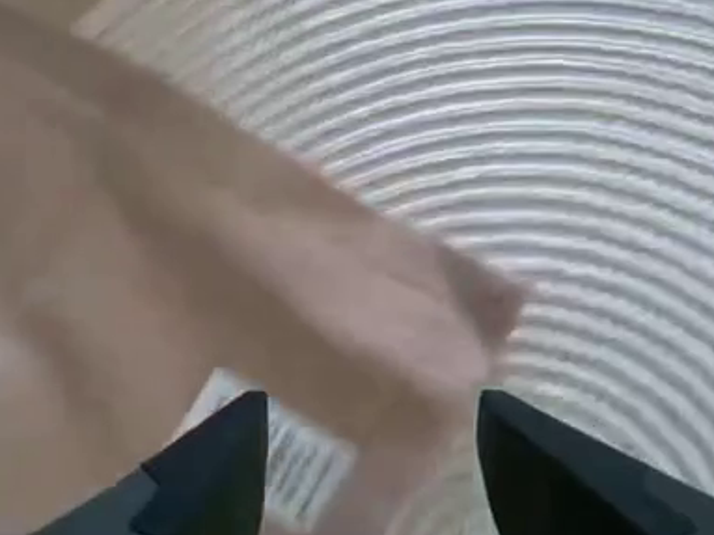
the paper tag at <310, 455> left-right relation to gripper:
Left.
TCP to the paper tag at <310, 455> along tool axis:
31 mm.
